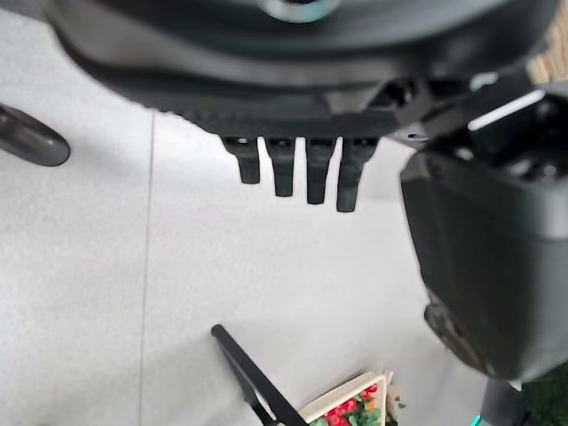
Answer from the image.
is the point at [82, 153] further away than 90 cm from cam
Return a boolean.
False

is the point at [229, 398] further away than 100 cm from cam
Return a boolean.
False

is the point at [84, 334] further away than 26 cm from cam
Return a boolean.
True

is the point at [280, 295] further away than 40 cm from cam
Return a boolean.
True

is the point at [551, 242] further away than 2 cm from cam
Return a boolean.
True

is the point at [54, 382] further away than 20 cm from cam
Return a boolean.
True

